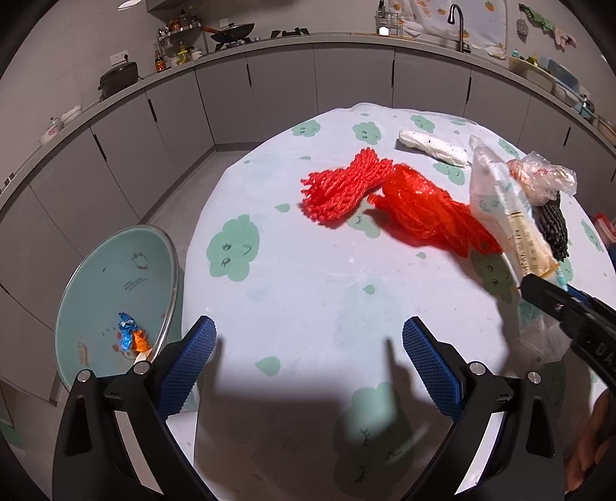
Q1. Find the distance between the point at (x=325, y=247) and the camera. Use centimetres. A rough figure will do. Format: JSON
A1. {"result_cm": 18}

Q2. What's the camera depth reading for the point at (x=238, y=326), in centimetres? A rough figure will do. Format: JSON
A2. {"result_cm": 14}

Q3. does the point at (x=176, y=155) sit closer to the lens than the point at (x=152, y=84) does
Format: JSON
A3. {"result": false}

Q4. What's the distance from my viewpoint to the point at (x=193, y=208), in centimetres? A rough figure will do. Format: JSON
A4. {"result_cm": 123}

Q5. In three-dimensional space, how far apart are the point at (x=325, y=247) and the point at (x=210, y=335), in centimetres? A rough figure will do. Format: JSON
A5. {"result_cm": 11}

